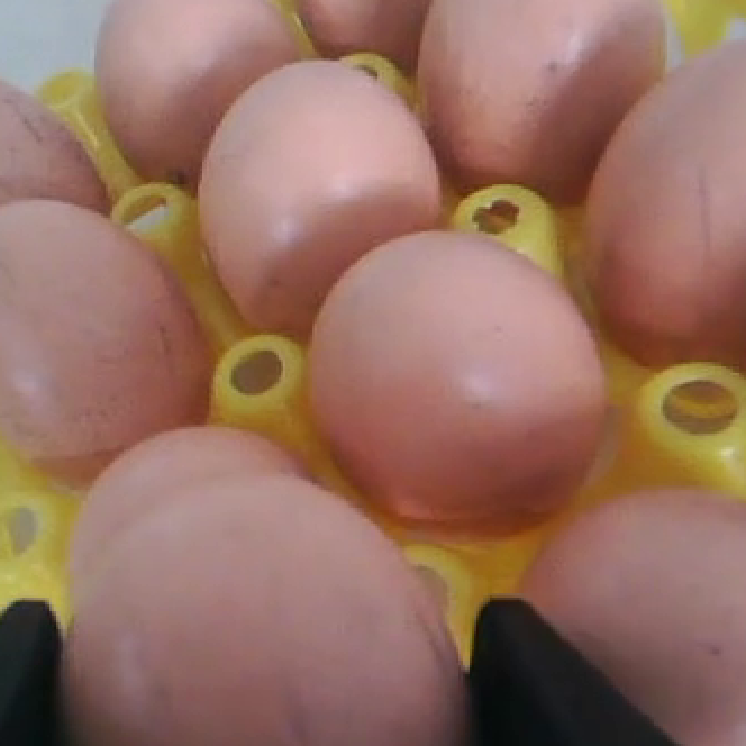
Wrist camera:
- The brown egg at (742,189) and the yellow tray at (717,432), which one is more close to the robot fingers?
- The yellow tray
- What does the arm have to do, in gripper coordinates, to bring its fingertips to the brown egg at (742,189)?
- 0.062 m to the right, 0.045 m up, 0.042 m forward
